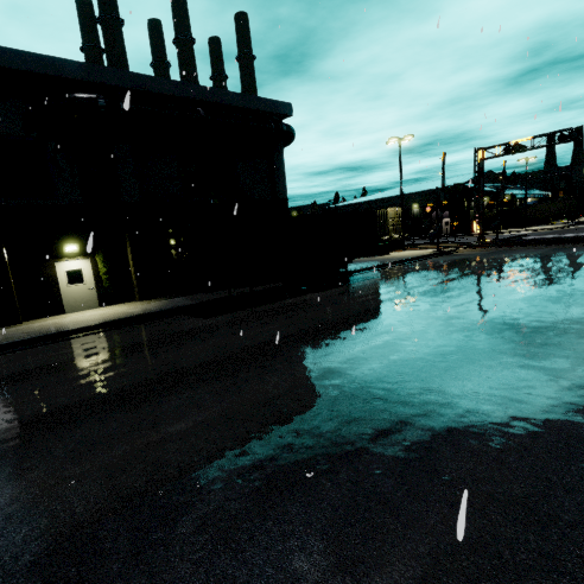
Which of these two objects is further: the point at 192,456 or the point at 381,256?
the point at 381,256

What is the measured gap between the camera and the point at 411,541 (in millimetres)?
3167

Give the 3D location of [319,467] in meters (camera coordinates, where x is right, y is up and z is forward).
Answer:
(0.32, -2.06, 4.33)

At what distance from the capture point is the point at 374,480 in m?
4.02

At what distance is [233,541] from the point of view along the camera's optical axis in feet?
10.8

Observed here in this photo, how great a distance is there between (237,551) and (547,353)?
22.4 feet

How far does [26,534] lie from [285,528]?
2.63m

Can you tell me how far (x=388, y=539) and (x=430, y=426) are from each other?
6.88ft

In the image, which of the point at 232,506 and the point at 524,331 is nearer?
the point at 232,506

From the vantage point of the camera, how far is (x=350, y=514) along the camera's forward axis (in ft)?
11.6

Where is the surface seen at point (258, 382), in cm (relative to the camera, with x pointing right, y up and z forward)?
(-66, -176, 716)

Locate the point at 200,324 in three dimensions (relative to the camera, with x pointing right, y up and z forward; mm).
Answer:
(-3249, -1193, 13155)

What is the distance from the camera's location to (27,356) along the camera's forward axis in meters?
10.9

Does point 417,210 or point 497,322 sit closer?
point 497,322

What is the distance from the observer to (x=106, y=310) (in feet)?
56.2

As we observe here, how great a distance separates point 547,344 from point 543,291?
630cm

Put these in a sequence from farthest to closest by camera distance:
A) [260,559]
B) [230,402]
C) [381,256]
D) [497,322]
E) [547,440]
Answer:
[381,256], [497,322], [230,402], [547,440], [260,559]

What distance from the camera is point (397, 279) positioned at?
19.6 metres

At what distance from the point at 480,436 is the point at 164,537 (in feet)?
12.5

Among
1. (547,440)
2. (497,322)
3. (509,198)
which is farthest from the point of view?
(509,198)

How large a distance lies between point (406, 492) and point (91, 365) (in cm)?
844

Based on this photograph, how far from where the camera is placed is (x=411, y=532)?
3271mm

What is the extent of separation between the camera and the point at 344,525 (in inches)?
134
